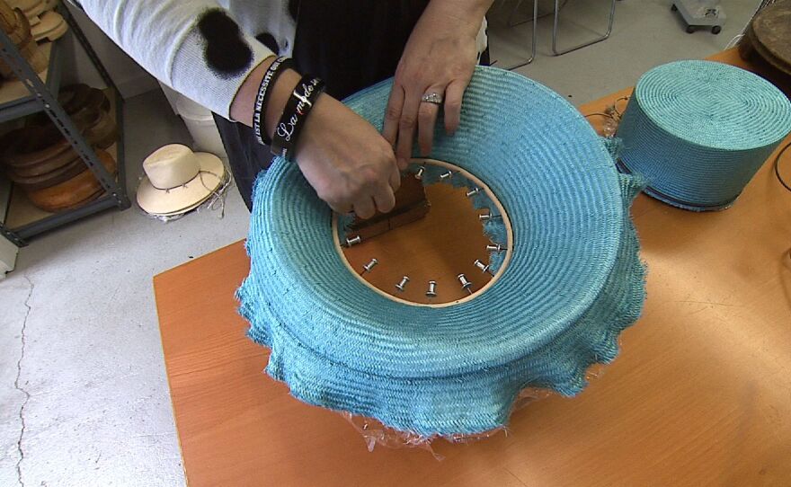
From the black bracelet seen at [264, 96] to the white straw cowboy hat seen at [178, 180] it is 116.2 cm.
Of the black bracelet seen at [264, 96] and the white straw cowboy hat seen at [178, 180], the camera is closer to the black bracelet.
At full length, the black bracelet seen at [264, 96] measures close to 8.2 cm.
